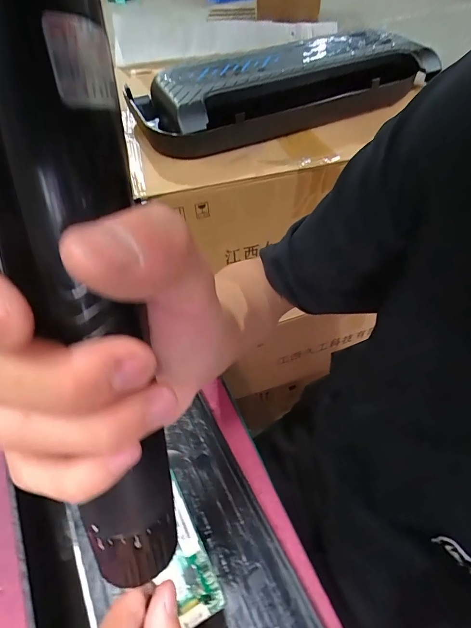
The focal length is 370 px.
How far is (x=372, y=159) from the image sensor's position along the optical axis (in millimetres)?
271

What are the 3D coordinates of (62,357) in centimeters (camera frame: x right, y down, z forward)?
(-4.2, 1.1, 8.9)

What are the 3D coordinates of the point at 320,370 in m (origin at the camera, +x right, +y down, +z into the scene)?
(0.207, 0.137, 0.899)

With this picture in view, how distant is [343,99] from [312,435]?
505 millimetres

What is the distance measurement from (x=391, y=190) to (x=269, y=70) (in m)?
0.425

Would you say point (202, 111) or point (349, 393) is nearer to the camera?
point (349, 393)

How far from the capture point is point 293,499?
0.423 metres

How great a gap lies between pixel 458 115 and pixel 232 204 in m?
0.340

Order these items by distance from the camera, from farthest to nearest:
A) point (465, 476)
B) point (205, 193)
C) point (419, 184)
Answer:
point (205, 193) → point (465, 476) → point (419, 184)

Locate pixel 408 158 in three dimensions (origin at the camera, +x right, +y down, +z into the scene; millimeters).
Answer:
(119, -107, 252)

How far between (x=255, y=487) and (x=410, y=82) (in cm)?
66.9

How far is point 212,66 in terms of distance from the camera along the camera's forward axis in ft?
1.901

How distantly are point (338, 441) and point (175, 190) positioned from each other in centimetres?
37.3

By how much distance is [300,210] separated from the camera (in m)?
0.574

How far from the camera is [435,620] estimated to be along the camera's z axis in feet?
1.174

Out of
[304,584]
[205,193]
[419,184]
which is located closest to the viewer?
[304,584]

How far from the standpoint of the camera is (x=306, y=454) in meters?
0.431

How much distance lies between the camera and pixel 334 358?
460 millimetres

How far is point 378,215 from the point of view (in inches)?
11.02

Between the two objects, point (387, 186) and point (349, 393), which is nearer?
point (387, 186)

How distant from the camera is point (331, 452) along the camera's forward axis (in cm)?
40.5

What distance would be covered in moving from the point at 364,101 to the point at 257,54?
0.193 m

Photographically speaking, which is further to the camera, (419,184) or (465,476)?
(465,476)
